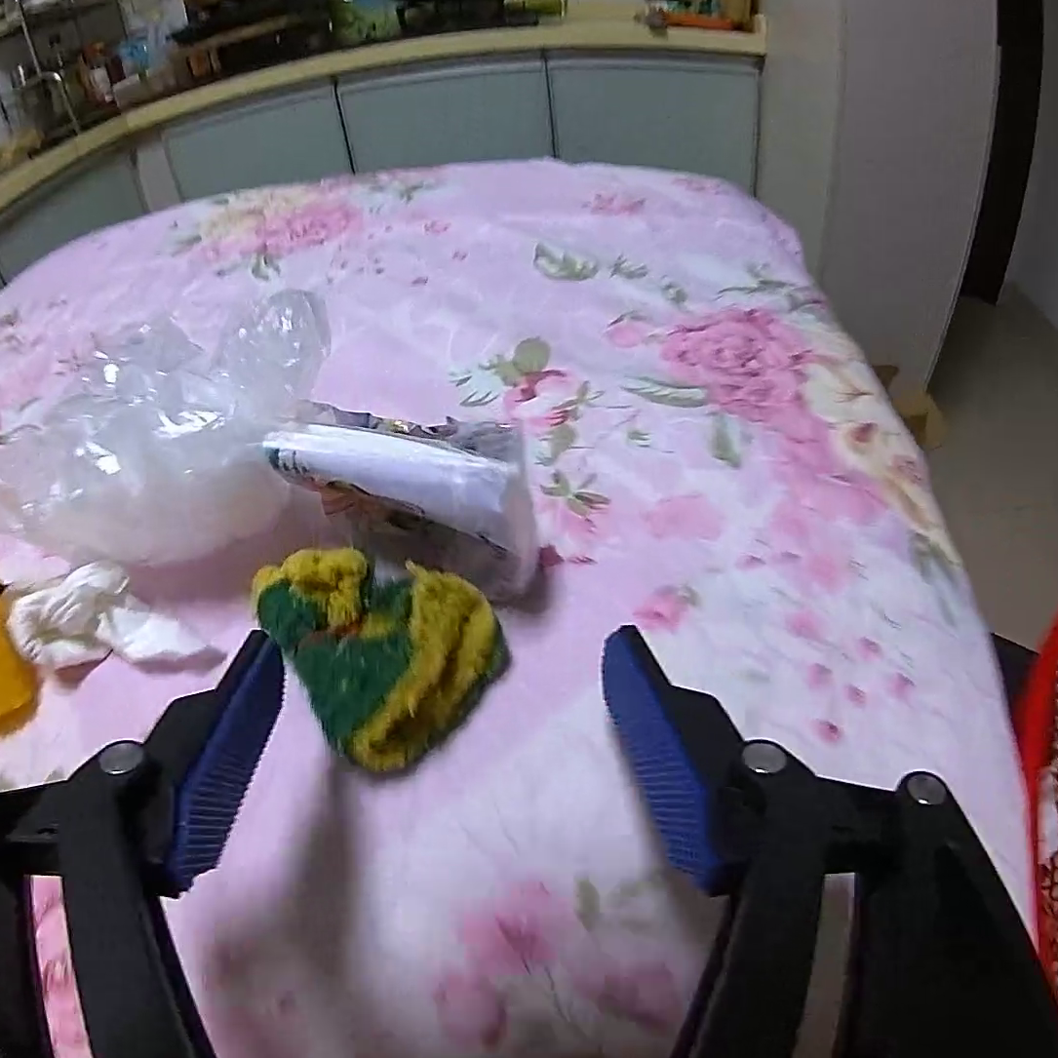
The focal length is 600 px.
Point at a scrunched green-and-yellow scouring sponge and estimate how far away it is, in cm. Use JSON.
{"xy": [391, 663], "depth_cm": 12.5}
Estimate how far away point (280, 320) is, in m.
0.15
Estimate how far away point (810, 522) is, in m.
0.16
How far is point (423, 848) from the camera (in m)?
0.12
